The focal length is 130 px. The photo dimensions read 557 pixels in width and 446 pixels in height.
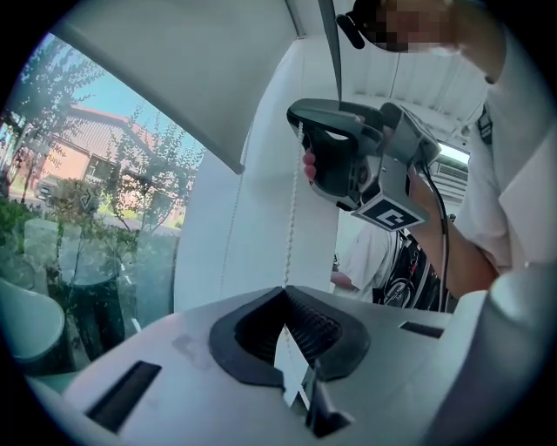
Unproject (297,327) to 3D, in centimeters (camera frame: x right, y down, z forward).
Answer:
(1.3, 7.8, 8.2)

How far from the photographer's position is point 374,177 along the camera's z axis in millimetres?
104

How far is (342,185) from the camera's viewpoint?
139 mm

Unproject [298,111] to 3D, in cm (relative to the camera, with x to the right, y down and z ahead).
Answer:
(2.1, -12.6, 12.0)

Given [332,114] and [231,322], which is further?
[332,114]

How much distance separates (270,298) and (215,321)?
39 mm

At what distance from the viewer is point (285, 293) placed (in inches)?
3.65

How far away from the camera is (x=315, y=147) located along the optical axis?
0.470 ft

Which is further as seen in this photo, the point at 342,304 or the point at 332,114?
the point at 332,114

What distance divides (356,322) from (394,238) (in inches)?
23.47

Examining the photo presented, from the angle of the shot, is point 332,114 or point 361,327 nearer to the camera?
point 361,327

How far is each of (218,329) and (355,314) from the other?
68 millimetres

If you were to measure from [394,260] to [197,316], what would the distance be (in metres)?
0.679

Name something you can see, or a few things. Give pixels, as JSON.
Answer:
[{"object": "chain", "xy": [291, 219]}]

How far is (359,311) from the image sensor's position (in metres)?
0.056

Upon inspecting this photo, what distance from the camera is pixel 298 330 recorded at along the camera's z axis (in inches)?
3.14

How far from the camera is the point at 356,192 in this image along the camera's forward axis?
13.3 cm

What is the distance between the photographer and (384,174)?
98 millimetres
